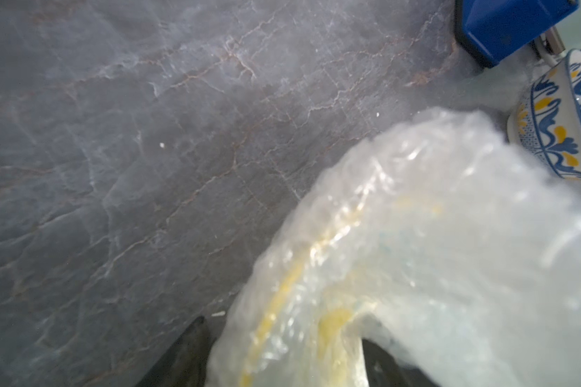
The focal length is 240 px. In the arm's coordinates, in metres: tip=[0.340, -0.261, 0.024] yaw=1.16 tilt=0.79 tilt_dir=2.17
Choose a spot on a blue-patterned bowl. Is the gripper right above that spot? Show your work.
Blue-patterned bowl: pixel (564, 125)
Going straight down, the gripper lands at: (267, 311)
Offset right in the image ≈ 0.240 m
Offset up in the image ≈ 0.113 m
Image right, in the arm's axes = (cos(yaw), sin(yaw)) = (cos(1.16), sin(1.16)) = (0.399, 0.917)
Image up, in the arm's axes = (-sin(yaw), cos(yaw)) = (-0.917, 0.399)
Move = offset right × image right + offset up × image up = 0.240 × (0.399, 0.917) + 0.113 × (-0.917, 0.399) = (-0.008, 0.265) m
Goal = tip + move = (0.340, -0.261) + (-0.008, 0.265) = (0.332, 0.004) m
Length of the move = √((-0.008)² + 0.265²) = 0.265 m
Lined up (within 0.02 m)? 0.265 ≥ 0.02, so no
